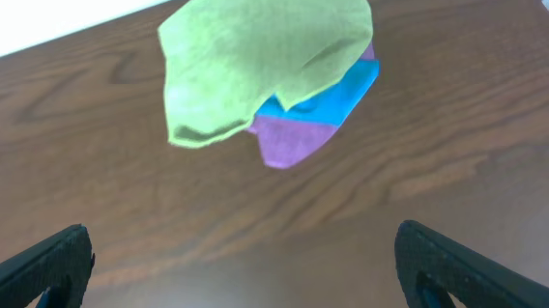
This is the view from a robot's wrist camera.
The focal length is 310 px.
**am I lined up on the blue cloth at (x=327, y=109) to within 40 millimeters
Yes or no?**
no

**From the fingertips, how far forward (along the gripper axis) is the blue cloth (millimetres)? Leave out the unit.**
250

